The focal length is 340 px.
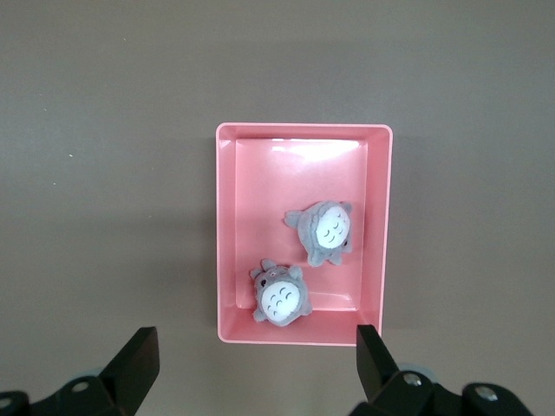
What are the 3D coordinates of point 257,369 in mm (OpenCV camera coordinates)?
(-41, 293, 610)

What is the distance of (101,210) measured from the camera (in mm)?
581

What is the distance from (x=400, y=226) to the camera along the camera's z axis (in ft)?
1.858

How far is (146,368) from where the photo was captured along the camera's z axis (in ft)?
0.445

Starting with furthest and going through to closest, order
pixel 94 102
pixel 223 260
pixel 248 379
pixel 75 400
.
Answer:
pixel 248 379
pixel 94 102
pixel 223 260
pixel 75 400

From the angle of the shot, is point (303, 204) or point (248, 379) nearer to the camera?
point (303, 204)

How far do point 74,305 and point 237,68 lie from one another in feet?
1.678

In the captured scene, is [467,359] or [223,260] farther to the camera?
[467,359]

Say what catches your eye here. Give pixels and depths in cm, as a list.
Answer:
- pink bin (295, 173): 56.1 cm

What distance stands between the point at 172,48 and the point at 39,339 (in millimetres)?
577

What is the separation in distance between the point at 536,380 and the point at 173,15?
88.2 cm

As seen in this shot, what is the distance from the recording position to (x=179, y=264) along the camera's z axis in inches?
23.19

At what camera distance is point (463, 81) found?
0.531 m

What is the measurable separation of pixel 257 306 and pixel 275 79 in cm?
38.8

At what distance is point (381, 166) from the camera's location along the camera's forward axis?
1.602 feet

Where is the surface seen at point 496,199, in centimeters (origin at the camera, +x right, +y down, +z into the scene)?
(36.1, -1.6, 55.4)

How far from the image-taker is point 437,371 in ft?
1.959

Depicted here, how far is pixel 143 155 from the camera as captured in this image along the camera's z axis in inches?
22.29
